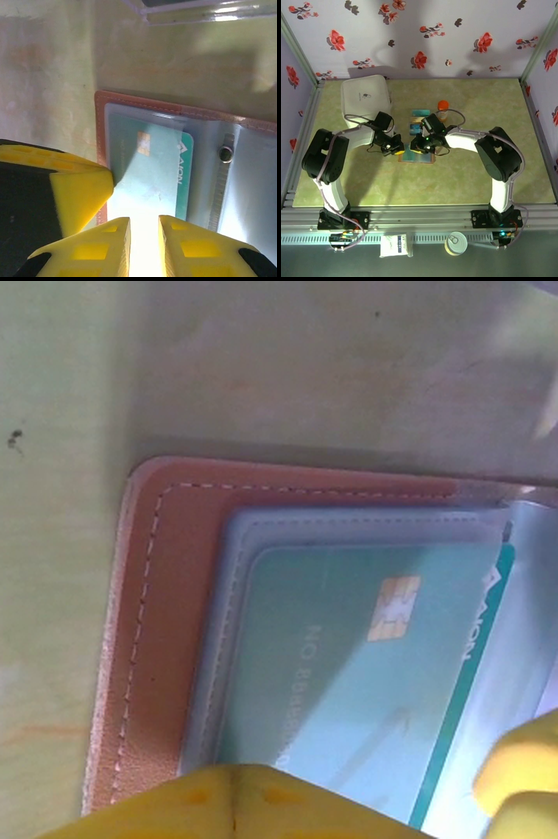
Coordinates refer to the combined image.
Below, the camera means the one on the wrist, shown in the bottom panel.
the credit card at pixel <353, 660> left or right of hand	Right.
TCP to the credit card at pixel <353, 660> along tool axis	0.013 meters.
